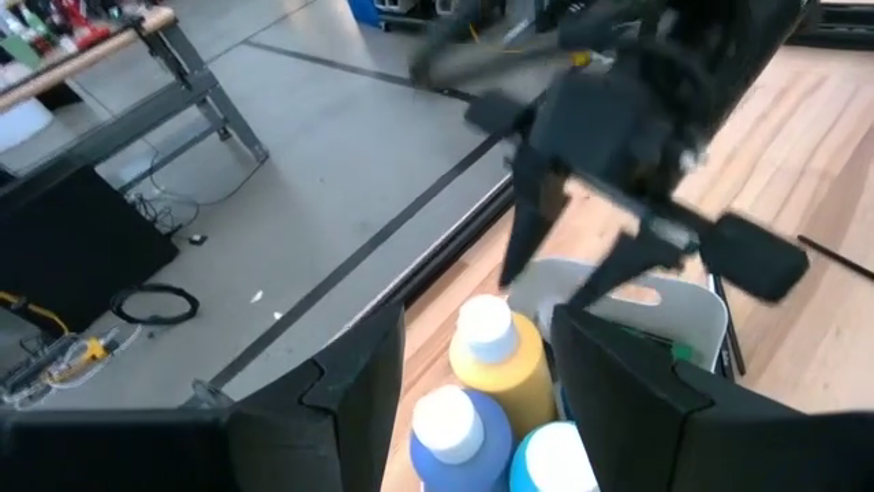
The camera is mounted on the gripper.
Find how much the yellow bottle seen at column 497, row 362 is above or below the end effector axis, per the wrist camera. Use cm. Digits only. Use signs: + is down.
7.2
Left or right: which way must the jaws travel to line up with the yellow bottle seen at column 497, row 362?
right
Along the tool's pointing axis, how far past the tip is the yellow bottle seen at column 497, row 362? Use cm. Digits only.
9.1
